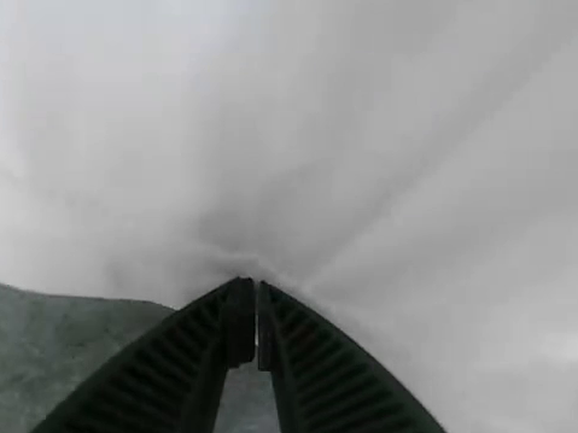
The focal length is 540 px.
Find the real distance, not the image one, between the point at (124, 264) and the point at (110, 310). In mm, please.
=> 14 mm.
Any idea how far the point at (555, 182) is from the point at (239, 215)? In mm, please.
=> 75 mm.
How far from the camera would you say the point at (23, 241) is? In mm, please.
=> 140 mm.
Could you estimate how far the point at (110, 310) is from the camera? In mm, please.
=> 147 mm.
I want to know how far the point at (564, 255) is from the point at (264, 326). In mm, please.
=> 76 mm.
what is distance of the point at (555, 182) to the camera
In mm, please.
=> 127 mm.
